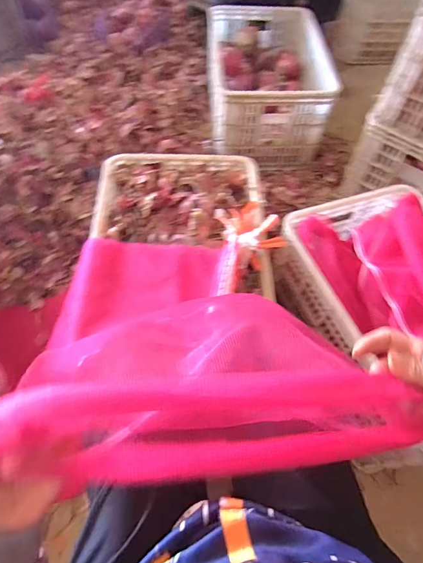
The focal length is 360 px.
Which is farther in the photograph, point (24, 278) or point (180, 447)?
point (24, 278)

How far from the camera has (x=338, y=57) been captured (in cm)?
180.2

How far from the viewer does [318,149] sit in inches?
48.76

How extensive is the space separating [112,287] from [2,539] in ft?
1.39

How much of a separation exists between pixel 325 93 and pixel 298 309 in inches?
28.78

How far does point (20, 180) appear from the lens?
885 millimetres

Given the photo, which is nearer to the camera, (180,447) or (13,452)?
(13,452)

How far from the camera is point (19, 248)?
85.2cm

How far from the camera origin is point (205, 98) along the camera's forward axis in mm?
1418

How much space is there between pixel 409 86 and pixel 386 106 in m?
0.07

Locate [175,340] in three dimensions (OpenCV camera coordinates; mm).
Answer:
(-45, 73, 451)

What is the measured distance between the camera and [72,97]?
1202mm

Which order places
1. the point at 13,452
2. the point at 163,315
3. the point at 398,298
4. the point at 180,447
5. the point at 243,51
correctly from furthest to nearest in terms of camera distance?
the point at 243,51 > the point at 398,298 > the point at 163,315 > the point at 180,447 > the point at 13,452

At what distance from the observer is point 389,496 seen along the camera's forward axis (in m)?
0.78

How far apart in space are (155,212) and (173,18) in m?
1.40

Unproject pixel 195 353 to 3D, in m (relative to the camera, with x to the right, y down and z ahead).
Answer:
(-0.018, 0.081, 0.410)

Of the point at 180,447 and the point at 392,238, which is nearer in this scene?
the point at 180,447

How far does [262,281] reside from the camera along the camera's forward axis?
0.71 m

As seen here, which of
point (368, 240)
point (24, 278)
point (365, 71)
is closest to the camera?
point (368, 240)

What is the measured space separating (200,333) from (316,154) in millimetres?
1011

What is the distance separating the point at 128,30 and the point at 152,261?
4.460 feet

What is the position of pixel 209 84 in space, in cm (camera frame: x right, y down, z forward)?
(-0.7, -74.3, 135.8)

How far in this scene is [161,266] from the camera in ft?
2.31
